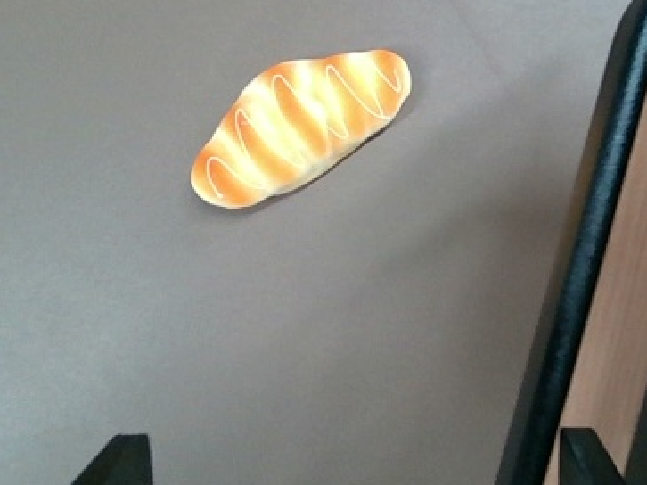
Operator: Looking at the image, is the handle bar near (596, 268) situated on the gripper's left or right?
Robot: For the handle bar near (596, 268), it's right.
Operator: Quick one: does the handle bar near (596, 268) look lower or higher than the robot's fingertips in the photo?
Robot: The handle bar near (596, 268) is higher in the photo.
